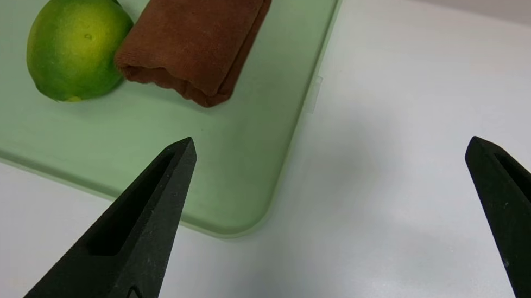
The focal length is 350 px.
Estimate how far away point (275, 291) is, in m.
0.252
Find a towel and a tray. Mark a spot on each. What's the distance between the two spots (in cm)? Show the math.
Towel: at (184, 49), depth ≈ 23.0 cm
Tray: at (87, 143), depth ≈ 28.2 cm
Offset across the image ≈ 11.2 cm
Depth offset = 28.2 - 23.0 = 5.2 cm
Straight-line distance = √(offset across the image² + depth offset²) = √(11.2² + 5.2²) = 12.3 cm
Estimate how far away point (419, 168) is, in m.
0.261
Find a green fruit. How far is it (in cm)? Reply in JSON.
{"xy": [82, 24], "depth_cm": 23.4}
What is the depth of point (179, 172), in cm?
10.3
